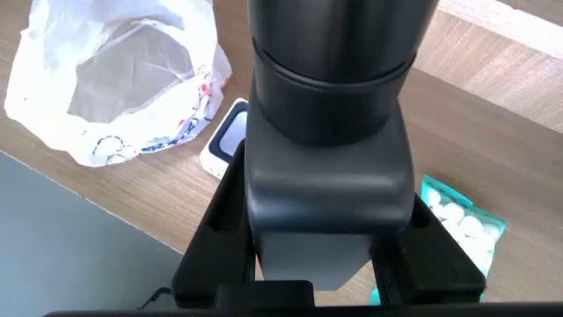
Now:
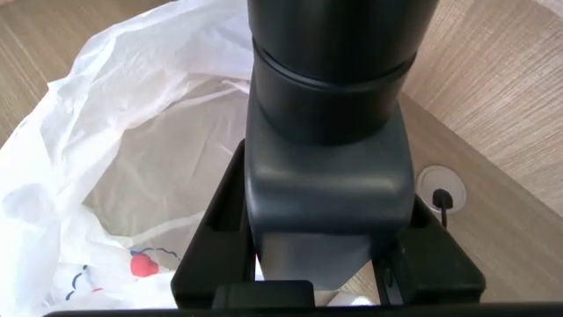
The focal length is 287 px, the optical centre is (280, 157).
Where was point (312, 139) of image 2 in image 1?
on the gripper
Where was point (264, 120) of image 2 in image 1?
on the gripper
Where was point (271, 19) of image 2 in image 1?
on the gripper
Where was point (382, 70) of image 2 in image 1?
on the gripper
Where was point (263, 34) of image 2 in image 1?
on the gripper
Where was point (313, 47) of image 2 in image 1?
on the gripper
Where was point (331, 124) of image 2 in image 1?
on the gripper
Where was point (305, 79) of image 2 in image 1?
on the gripper
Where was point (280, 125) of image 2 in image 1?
on the gripper
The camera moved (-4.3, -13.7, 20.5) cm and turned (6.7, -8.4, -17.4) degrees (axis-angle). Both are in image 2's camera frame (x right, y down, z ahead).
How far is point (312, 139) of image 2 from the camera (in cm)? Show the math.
Same point in image 1: it moves with the camera, so can't triangulate
Depth ≈ 6.8 cm
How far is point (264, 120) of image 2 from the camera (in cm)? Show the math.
Same point in image 1: it moves with the camera, so can't triangulate
Depth ≈ 7.3 cm
